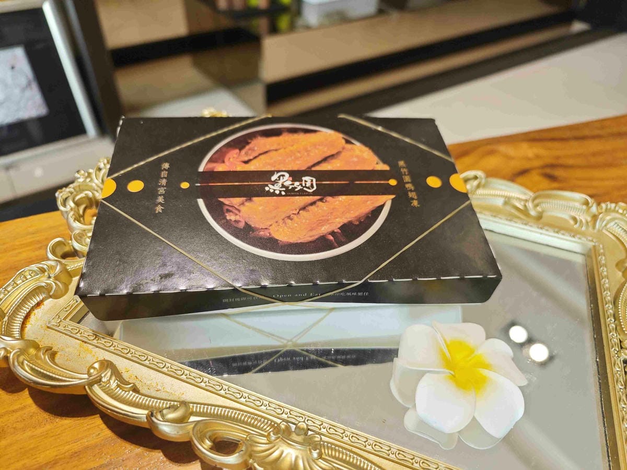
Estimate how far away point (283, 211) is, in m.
0.251
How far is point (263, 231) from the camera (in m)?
0.251
